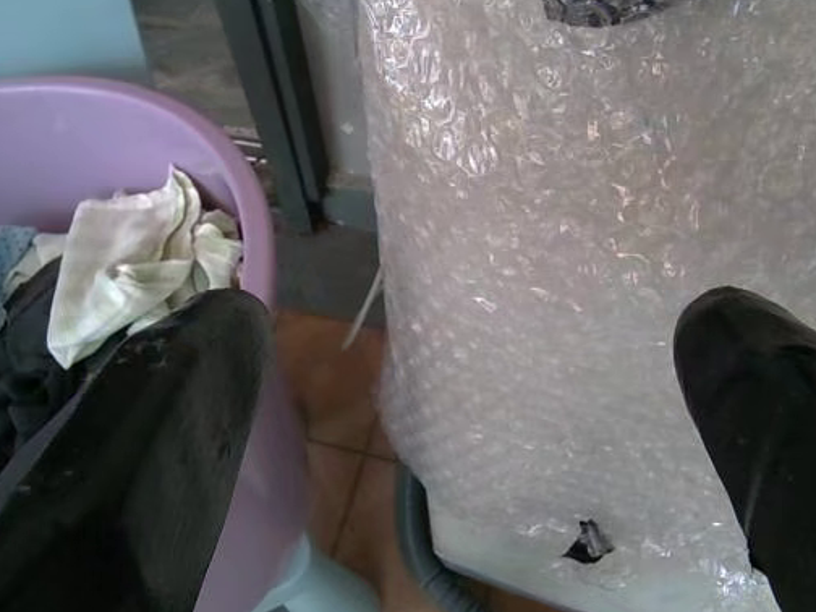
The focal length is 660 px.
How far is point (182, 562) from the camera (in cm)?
7.0
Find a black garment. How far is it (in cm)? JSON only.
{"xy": [17, 386], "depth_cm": 31.6}
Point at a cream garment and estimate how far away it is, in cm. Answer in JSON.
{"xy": [114, 290], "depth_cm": 31.1}
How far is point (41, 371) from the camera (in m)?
0.321
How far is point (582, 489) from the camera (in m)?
0.259
